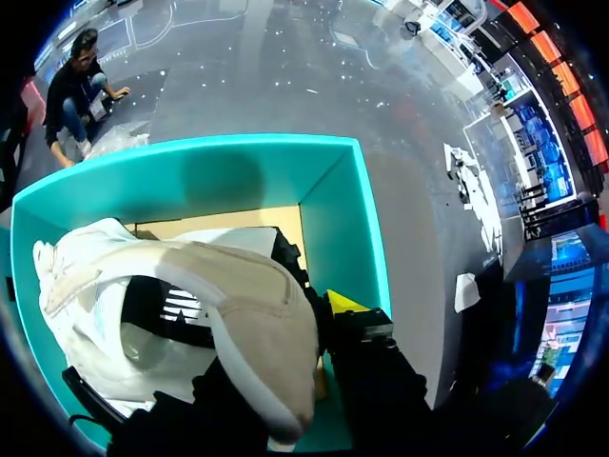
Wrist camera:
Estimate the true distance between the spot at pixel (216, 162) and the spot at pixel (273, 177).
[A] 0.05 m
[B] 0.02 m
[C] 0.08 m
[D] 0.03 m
A
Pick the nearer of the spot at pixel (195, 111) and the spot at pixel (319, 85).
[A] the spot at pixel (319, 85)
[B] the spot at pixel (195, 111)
B
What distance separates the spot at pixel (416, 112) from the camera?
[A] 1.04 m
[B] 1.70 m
B
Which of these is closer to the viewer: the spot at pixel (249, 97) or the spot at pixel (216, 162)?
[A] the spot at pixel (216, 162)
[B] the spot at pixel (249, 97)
A
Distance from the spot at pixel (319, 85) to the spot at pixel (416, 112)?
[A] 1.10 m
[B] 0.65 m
A
